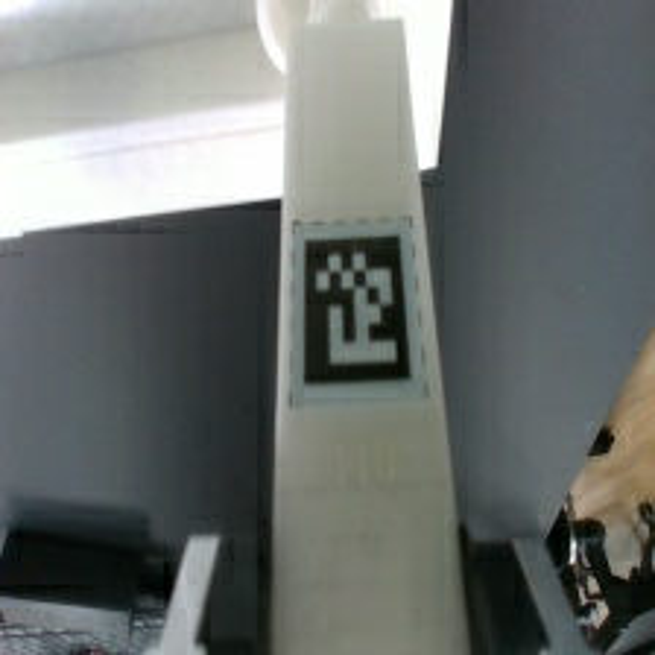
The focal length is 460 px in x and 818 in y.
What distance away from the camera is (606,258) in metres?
0.26

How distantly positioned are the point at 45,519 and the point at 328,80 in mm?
407

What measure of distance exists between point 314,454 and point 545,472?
14.62 inches

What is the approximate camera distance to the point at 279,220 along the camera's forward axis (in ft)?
0.79

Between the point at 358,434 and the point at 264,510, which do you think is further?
the point at 264,510

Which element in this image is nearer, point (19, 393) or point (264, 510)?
point (19, 393)

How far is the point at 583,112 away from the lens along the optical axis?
21.3 centimetres

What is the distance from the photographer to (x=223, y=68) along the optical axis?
0.17 meters

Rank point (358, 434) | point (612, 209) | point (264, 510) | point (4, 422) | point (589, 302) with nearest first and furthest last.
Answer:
point (358, 434), point (612, 209), point (589, 302), point (4, 422), point (264, 510)

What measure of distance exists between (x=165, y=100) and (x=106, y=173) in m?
0.03

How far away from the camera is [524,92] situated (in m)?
0.21

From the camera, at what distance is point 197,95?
0.17 metres

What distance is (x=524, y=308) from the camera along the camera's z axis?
11.13 inches

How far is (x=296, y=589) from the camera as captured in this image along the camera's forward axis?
0.240 feet

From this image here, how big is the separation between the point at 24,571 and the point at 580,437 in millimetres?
476

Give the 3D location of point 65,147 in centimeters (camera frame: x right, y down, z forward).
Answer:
(-9.9, -3.6, 17.2)

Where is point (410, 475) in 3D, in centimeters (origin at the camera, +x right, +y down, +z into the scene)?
(1.3, 1.4, 7.7)

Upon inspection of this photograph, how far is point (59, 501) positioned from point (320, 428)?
0.39 metres

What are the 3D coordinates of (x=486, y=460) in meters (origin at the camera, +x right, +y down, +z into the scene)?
(0.127, 0.064, 0.379)

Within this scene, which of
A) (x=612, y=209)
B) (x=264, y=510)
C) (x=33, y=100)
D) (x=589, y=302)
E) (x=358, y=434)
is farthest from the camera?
(x=264, y=510)

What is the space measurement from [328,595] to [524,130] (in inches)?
7.31

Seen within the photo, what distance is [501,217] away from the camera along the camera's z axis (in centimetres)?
24.4

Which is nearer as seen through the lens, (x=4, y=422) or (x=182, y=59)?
(x=182, y=59)
